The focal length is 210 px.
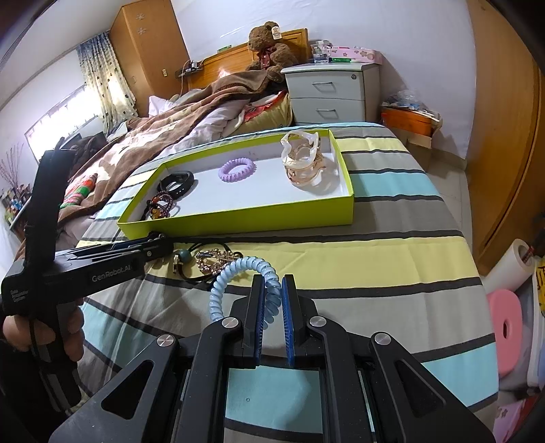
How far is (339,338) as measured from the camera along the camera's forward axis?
6.5 centimetres

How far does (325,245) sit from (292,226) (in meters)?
0.035

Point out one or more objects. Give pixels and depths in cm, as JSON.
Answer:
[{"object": "blue coil", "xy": [238, 269], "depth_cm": 14.3}]

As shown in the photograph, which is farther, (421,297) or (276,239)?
(276,239)

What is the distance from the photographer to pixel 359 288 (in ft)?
0.458

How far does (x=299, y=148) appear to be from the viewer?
0.764ft

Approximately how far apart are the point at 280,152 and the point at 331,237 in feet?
0.545

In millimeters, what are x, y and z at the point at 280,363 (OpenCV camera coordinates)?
(6, 88, 116)

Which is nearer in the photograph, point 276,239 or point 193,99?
point 276,239

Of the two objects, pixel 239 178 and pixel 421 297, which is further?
pixel 239 178

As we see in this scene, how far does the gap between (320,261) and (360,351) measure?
104 millimetres

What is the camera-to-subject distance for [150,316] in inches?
6.23

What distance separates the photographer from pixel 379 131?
301 mm

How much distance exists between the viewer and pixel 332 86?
29.66 inches

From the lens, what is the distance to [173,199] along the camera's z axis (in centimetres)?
27.5

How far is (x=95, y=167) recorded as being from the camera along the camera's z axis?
906 mm

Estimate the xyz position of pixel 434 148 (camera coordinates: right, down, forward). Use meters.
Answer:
(1.040, -0.510, 0.957)

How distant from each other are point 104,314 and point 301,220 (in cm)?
23.9
